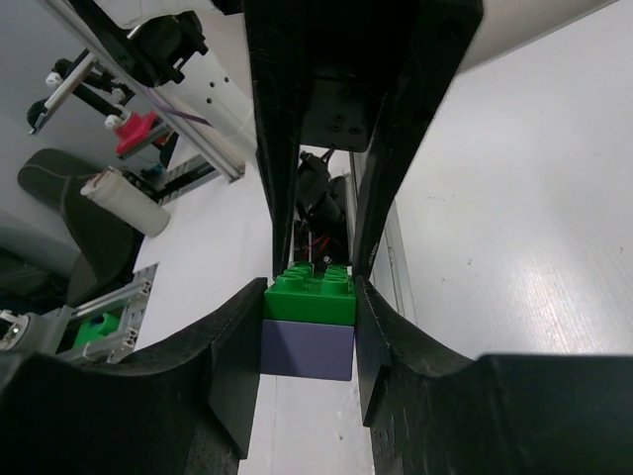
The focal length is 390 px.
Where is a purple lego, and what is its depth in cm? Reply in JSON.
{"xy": [298, 348], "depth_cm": 13.1}
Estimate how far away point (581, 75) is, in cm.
57.9
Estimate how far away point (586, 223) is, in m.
0.45
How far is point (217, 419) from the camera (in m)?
0.08
